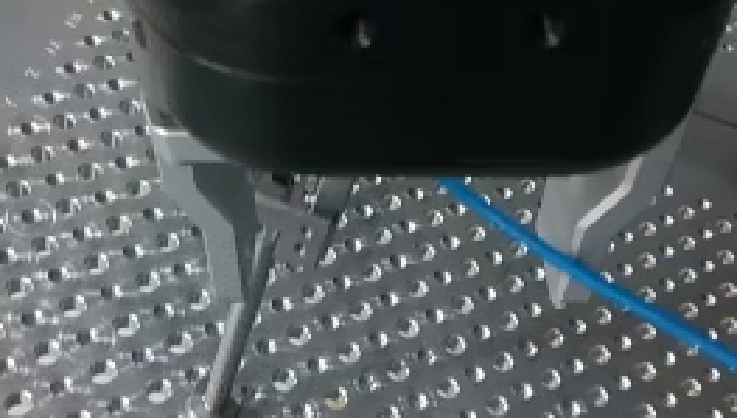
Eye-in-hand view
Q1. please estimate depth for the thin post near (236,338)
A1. About 251mm.

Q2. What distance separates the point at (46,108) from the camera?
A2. About 353mm.

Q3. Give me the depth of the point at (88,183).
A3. About 335mm.

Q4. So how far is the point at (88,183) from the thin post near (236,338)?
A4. About 121mm.

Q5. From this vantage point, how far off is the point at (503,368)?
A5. About 338mm.

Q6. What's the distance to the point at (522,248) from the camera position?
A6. About 378mm.

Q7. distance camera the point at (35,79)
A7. About 361mm.

